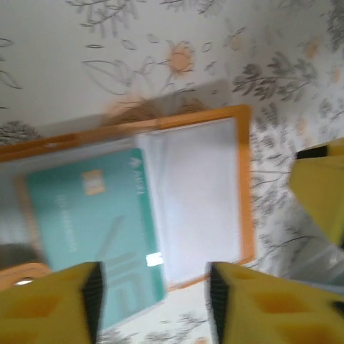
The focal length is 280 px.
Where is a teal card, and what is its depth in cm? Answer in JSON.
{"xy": [98, 215], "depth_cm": 13.2}
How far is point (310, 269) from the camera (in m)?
0.28
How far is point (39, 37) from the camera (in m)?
0.12
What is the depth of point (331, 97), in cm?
25.6
